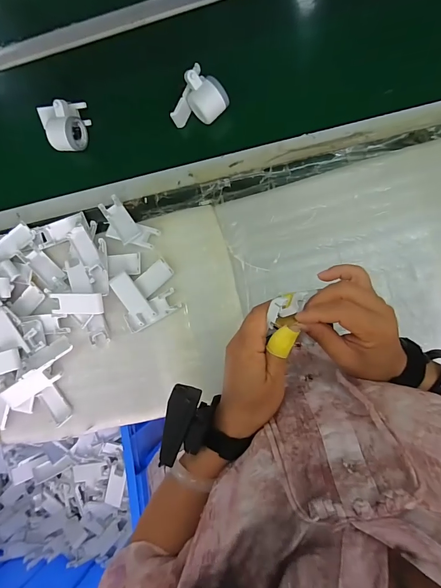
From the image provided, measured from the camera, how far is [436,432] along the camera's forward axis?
0.802ft

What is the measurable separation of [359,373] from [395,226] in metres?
0.328

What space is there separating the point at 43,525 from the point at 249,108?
3.681ft

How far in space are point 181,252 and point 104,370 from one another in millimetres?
257

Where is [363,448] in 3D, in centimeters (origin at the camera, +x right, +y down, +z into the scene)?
(11.3, 12.2, 25.8)

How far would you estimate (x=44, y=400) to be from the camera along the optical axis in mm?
616

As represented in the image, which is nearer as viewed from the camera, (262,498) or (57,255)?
(262,498)

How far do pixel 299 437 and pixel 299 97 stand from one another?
708 millimetres

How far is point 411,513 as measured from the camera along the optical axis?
0.205m

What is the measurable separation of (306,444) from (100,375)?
44.8 cm

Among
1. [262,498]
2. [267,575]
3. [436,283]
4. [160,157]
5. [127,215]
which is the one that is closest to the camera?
[267,575]

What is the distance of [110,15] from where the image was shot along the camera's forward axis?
66.9 cm

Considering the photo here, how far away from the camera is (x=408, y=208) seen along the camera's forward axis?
53.0 centimetres

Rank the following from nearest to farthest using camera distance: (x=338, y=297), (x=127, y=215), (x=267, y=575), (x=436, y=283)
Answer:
1. (x=267, y=575)
2. (x=338, y=297)
3. (x=436, y=283)
4. (x=127, y=215)

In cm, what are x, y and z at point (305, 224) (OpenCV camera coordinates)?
(14.8, -12.1, 57.7)

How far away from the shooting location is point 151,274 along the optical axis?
59.9cm

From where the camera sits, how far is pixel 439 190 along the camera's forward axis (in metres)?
0.522

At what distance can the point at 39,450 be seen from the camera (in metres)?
0.828

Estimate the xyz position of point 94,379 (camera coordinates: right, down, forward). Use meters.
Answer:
(-0.231, 0.158, 0.609)

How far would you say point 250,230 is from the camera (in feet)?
1.945

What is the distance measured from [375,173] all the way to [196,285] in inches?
13.65

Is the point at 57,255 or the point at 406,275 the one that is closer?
the point at 406,275
